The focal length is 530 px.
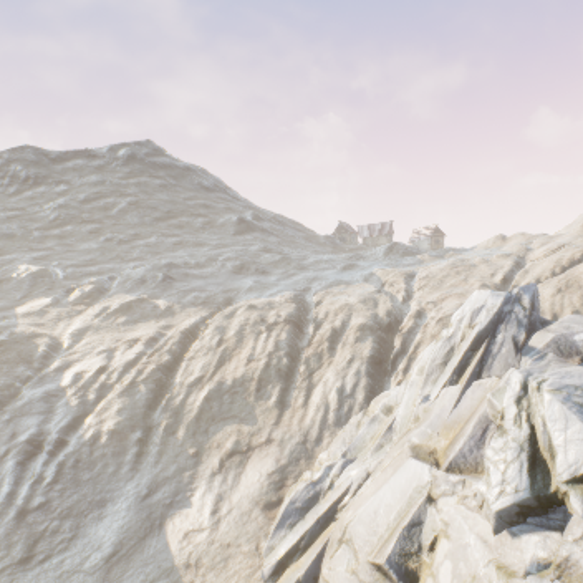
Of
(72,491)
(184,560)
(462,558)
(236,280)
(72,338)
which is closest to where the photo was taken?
(462,558)

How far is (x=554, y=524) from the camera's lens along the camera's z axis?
14.6 m

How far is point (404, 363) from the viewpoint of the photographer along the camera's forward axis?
3377 cm

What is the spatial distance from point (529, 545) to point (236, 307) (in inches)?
1462

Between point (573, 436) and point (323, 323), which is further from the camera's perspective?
point (323, 323)

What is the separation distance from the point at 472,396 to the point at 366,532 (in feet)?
22.5

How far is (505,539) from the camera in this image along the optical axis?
15438 mm

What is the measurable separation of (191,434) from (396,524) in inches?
697

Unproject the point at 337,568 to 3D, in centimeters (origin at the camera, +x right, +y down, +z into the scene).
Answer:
(191, 1083, 2090)

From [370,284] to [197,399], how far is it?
22.3m

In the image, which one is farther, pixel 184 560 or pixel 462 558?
pixel 184 560

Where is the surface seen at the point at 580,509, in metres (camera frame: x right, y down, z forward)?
(7.89, 5.95, 13.54)

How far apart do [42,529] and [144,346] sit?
18388 mm

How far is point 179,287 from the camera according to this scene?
6136 centimetres

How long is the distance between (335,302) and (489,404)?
92.6ft

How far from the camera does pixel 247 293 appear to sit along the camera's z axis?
57.7m

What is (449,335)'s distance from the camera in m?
25.9

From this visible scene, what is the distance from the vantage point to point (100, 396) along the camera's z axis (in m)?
39.4

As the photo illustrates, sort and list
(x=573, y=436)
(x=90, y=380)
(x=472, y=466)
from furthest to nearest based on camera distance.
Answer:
(x=90, y=380)
(x=472, y=466)
(x=573, y=436)

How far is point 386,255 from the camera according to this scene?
73344 mm

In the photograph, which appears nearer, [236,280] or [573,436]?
[573,436]

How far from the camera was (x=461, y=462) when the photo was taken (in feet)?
62.9

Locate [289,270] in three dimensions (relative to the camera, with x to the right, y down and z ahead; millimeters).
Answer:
(136, -2675, 69839)
